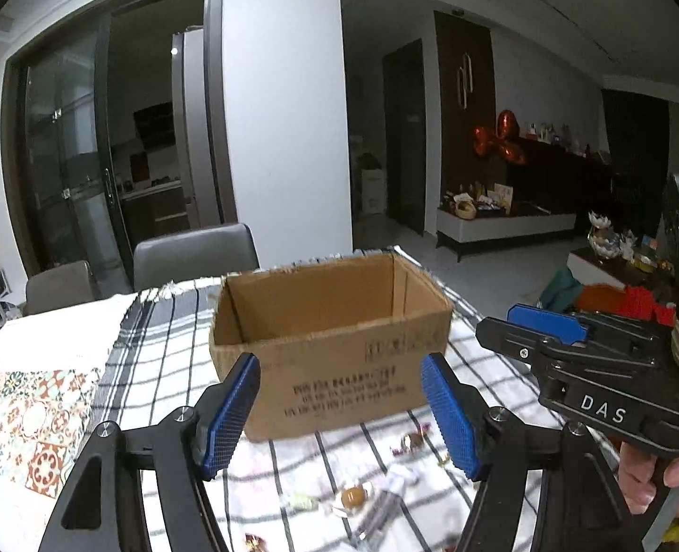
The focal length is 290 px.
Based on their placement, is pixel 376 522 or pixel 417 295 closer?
pixel 376 522

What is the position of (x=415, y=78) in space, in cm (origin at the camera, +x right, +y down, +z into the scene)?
(76.0, -198.0, 234.4)

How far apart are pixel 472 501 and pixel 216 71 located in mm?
1625

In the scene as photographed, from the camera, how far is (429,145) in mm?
2461

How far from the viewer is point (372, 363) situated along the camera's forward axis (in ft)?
0.871

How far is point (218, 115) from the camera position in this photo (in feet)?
3.729

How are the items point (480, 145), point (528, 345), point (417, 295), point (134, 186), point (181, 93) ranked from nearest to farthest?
1. point (528, 345)
2. point (417, 295)
3. point (181, 93)
4. point (480, 145)
5. point (134, 186)

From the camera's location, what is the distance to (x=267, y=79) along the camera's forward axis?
3.651ft

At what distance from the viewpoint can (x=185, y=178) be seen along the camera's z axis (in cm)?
143.8

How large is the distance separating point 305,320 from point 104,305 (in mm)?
620

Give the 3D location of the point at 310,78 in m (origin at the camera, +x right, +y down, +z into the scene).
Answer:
(-0.141, -0.956, 1.161)

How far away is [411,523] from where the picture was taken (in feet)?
0.647

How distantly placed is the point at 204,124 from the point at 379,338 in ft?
4.774

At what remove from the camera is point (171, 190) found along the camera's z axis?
9.214 ft

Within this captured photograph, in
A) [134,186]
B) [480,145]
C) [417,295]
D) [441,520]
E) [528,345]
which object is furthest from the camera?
[134,186]

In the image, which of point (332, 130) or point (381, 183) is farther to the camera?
point (381, 183)

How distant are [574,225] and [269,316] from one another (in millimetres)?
3750

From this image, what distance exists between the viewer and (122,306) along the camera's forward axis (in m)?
0.582

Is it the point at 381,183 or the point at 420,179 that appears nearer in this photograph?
the point at 420,179

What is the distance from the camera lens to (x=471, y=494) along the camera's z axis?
0.213 metres

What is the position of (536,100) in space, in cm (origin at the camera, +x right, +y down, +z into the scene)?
(217.6, -195.8, 221.6)

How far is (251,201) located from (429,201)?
1.910 metres

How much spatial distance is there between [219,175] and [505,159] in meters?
2.333
